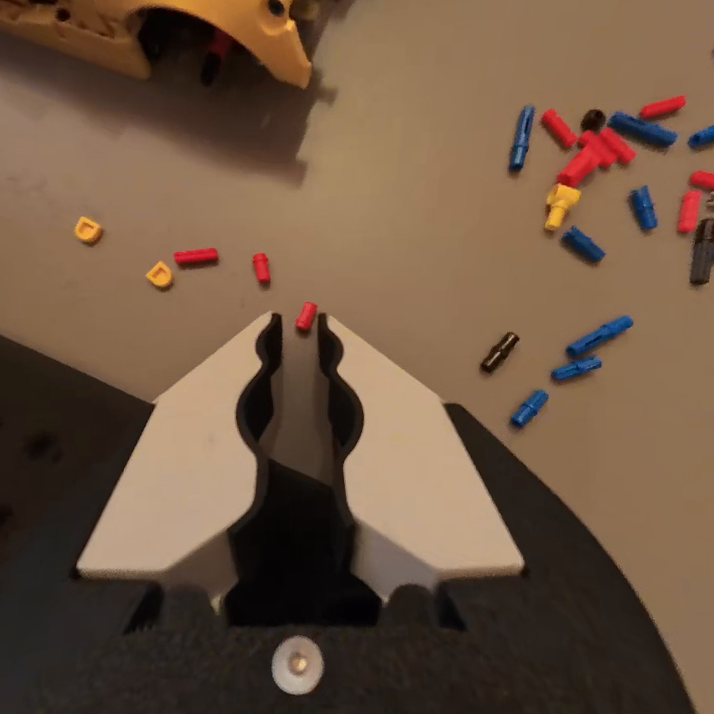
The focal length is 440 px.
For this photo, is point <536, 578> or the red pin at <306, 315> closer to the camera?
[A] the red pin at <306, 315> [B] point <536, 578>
[B]
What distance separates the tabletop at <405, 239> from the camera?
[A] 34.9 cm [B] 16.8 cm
[B]
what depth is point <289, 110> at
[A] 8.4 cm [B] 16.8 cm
[B]
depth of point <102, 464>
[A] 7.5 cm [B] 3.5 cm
[A]
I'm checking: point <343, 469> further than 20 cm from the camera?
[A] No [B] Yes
[A]
